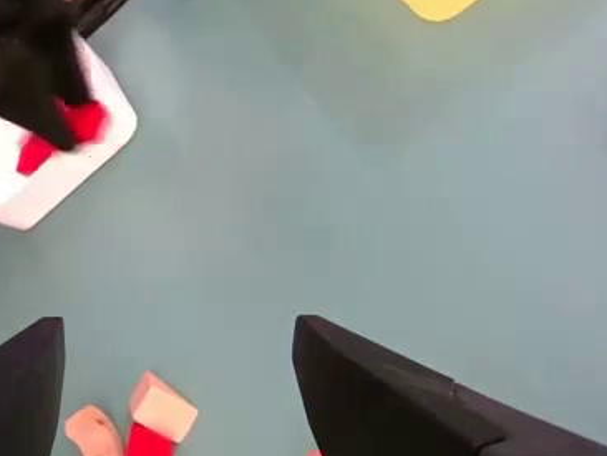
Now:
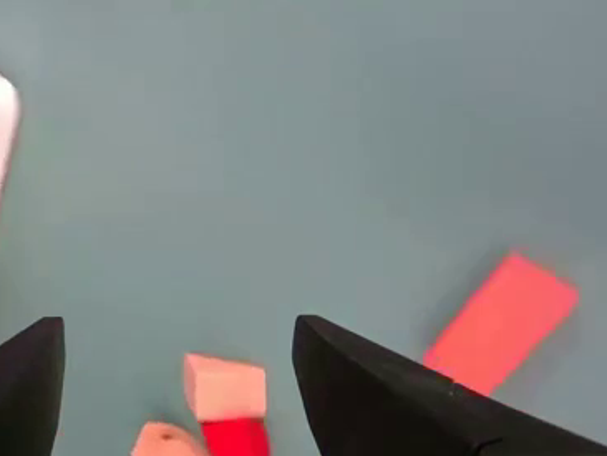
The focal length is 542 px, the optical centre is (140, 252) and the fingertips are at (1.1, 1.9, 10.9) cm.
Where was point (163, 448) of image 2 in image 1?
[92, 428]
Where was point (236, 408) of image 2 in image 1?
[163, 426]
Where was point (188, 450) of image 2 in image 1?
[110, 438]
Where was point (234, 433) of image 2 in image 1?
[153, 441]
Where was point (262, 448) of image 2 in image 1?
out of view
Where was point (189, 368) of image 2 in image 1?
[146, 381]
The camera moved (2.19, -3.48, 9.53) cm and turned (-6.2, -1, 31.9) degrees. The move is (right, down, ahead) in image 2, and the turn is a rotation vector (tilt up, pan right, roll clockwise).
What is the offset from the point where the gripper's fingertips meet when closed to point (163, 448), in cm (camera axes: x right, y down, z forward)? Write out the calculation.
Same point in image 1: (92, 428)
Lens distortion: small
With the camera's turn undone = (92, 428) rotated by (6.2, 1, -31.9) degrees = (184, 364)
Shift in y = 364 - 448 = -84 px
Pixels from centre = 364 - 252 = 112 px
Depth = (focal length * move down - pixels from centre * move ahead) / shift = (542 * (-3.48) - 112 * 9.53) / (-84) = (-1886.16 - 1067.36) / (-84) = -2953.52 / (-84) = 35.2 cm
Right of the camera = (x - centre x) * depth / focal length = (163 - 140) * 35.2 / 542 = 1.5 cm
Down from the camera = (y - centre y) * depth / focal length = (448 - 252) * 35.2 / 542 = 12.7 cm
From the fingertips = (right, down, depth) - fingertips = (1.5, 12.7, 35.2) - (1.1, 1.9, 10.9) = (0.4, 10.8, 24.3) cm
Is that point where the fingertips would close? no
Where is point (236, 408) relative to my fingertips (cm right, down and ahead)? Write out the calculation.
Same point in image 1: (163, 426)
Lens distortion: small
With the camera's turn undone = (163, 426) rotated by (6.2, 1, -31.9) degrees = (242, 327)
Shift in y = 327 - 408 = -81 px
Pixels from centre = 327 - 252 = 75 px
Depth = (focal length * move down - pixels from centre * move ahead) / shift = (542 * (-3.48) - 75 * 9.53) / (-81) = (-1886.16 - 714.75) / (-81) = -2600.91 / (-81) = 32.1 cm
Right of the camera = (x - centre x) * depth / focal length = (236 - 140) * 32.1 / 542 = 5.7 cm
Down from the camera = (y - centre y) * depth / focal length = (408 - 252) * 32.1 / 542 = 9.2 cm
From the fingertips = (right, down, depth) - fingertips = (5.7, 9.2, 32.1) - (1.1, 1.9, 10.9) = (4.6, 7.3, 21.2) cm
Is that point where the fingertips would close? no
